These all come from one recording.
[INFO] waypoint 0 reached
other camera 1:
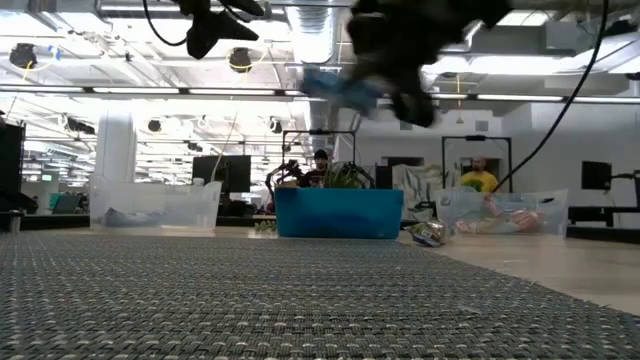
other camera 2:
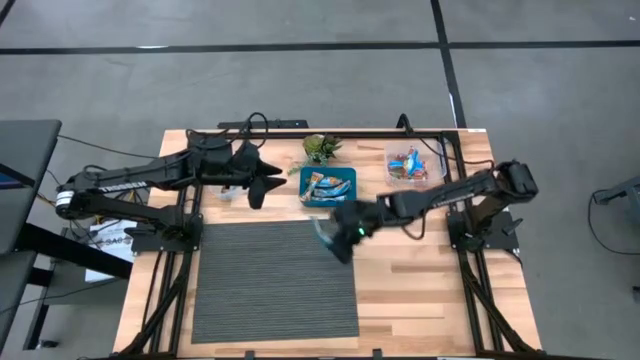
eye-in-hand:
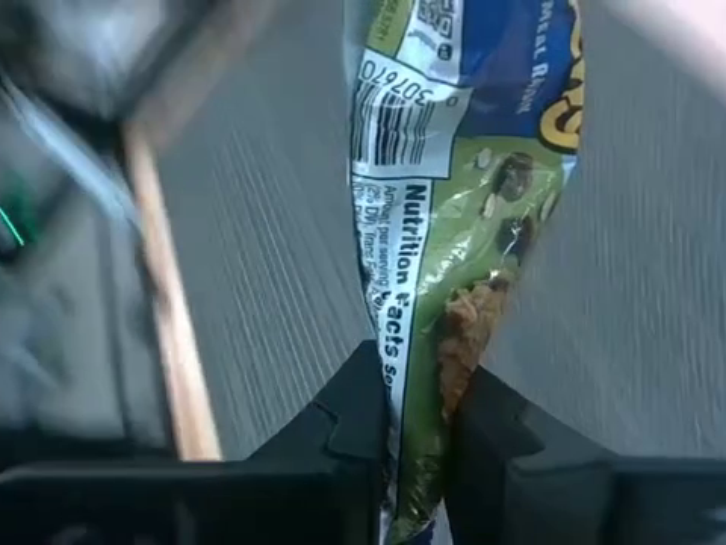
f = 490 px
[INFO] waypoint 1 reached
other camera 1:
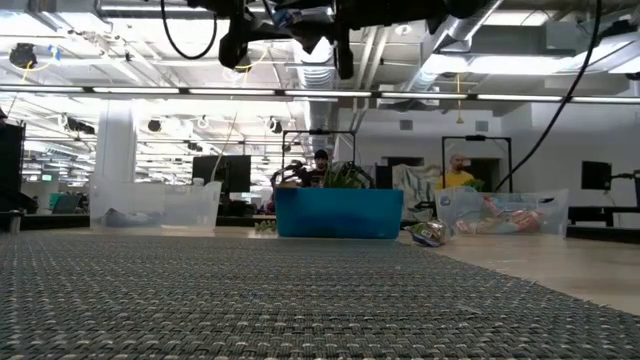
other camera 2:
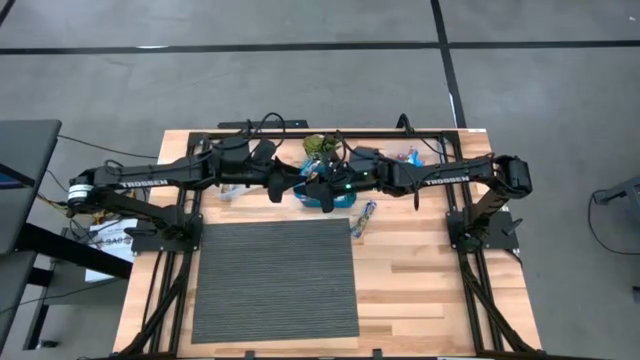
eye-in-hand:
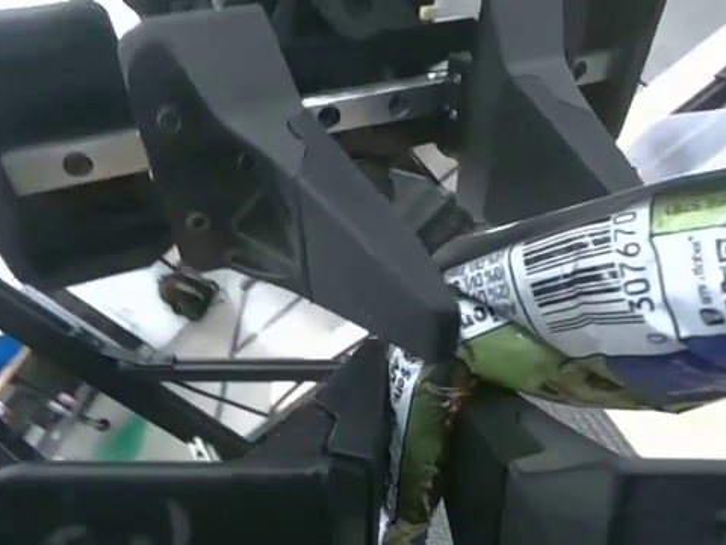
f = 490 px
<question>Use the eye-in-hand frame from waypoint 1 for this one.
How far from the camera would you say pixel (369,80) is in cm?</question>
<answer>13.5</answer>
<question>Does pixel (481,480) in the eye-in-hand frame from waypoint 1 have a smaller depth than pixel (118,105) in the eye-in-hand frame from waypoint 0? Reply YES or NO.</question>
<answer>YES</answer>
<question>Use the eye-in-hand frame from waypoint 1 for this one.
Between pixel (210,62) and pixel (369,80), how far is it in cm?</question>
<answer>5.3</answer>
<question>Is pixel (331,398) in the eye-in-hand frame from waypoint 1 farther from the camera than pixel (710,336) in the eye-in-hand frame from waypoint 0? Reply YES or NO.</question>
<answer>NO</answer>
